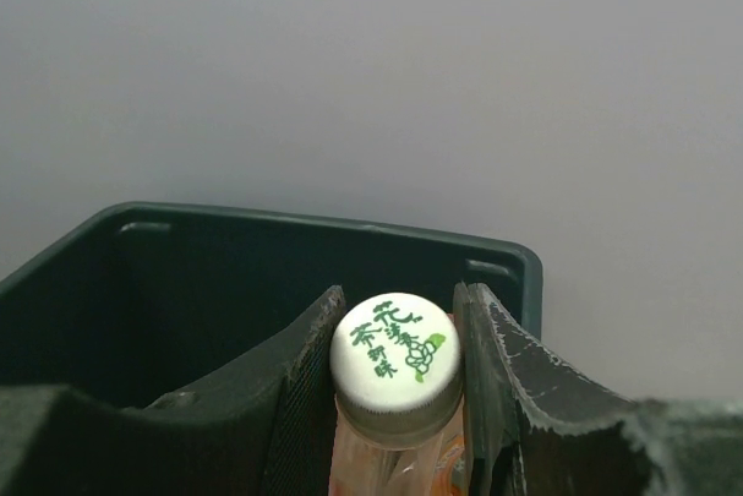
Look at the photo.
**Question:** What's the distance from my viewpoint to the white printed cap, in cm?
**Answer:** ~10.4 cm.

**Question:** Am I right that the white printed cap is wider than 1.3 cm? (Y/N)
**Answer:** Y.

